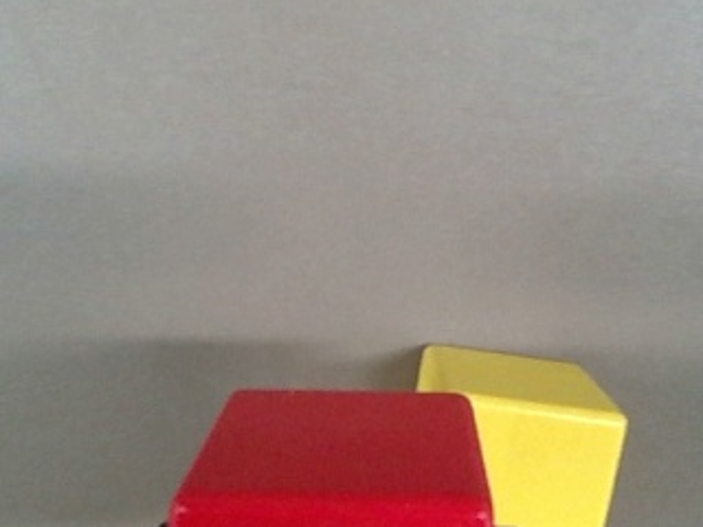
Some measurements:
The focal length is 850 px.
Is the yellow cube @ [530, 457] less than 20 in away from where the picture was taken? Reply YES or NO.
YES
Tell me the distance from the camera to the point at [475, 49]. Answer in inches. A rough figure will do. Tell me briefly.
About 10 in.
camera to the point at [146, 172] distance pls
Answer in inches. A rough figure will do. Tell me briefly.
Close to 10 in.
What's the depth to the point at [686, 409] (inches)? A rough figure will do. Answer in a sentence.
Its depth is about 11 in.
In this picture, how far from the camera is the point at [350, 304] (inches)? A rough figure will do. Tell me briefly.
About 10 in from the camera.
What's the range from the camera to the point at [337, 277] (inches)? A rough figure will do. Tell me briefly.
Depth: 10 in.
